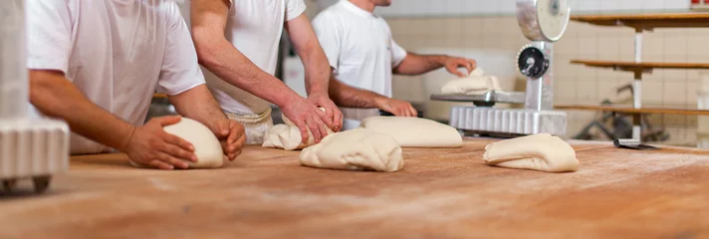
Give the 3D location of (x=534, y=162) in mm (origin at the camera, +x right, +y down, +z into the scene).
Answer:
(410, 99, 1751)

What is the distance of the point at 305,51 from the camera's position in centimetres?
271

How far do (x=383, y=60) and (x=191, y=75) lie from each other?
1570 mm

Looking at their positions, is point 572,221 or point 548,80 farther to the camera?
point 548,80

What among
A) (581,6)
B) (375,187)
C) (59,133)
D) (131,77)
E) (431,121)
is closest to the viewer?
(59,133)

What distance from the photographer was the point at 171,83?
2.04 m

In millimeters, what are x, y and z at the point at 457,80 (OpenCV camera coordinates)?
(422, -161, 3143)

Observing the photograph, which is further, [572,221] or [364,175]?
[364,175]

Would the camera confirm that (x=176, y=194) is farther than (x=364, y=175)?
No

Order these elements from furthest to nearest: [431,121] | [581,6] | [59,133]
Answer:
[581,6], [431,121], [59,133]

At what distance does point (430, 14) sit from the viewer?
6406 mm

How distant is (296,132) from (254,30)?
56 centimetres

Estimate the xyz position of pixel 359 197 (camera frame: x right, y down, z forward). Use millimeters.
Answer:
(9, 123, 1207)

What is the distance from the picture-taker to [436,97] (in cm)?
325

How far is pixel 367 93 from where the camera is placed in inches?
119

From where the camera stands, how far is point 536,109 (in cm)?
281

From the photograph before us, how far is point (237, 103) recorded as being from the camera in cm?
257

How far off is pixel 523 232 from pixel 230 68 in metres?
1.37

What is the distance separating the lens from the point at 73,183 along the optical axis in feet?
4.11

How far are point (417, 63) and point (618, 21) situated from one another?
1.08 metres

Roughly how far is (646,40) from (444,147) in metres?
3.77

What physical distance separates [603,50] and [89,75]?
4.65 metres

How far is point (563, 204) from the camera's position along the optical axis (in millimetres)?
1208
